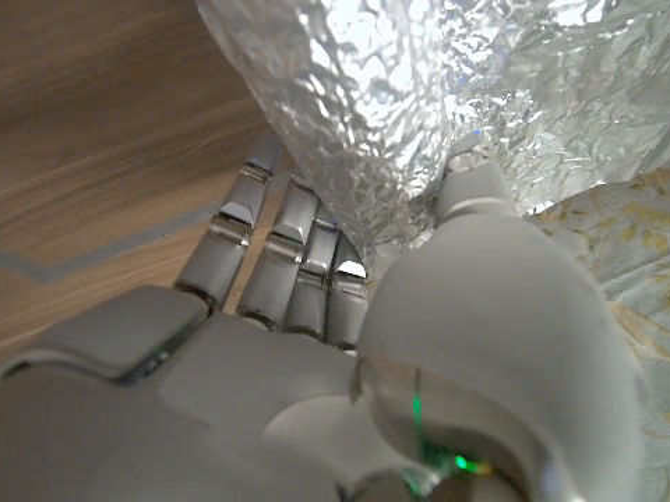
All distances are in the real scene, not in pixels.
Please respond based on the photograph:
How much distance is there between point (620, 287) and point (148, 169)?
571mm

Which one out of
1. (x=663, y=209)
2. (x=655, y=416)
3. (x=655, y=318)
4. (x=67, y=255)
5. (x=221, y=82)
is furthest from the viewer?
(x=663, y=209)

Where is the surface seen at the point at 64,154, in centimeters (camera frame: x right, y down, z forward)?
(-18.0, -5.9, 20.4)

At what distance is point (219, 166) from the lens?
0.26 metres

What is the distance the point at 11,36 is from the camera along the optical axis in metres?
0.15

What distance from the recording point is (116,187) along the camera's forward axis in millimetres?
240

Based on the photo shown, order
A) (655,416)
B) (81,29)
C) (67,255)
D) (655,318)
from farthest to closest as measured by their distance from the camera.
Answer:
(655,318), (655,416), (67,255), (81,29)

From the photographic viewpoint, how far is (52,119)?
185 mm

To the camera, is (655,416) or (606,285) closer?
(655,416)

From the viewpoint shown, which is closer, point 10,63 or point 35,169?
point 10,63

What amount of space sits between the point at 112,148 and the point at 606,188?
65.1 centimetres

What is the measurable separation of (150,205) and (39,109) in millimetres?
96

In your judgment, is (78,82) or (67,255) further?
(67,255)

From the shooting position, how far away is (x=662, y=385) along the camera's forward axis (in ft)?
1.22

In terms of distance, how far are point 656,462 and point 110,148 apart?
60.0 centimetres

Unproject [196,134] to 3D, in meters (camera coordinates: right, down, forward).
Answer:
(-0.102, -0.079, 0.228)

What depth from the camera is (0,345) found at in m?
0.35

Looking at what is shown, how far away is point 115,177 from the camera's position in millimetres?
232

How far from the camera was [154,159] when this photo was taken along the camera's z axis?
0.23m

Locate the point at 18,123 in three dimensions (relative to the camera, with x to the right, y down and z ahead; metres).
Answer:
(-0.187, -0.069, 0.181)

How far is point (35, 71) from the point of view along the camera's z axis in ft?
0.54

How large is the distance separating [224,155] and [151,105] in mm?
61

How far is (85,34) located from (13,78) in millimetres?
47
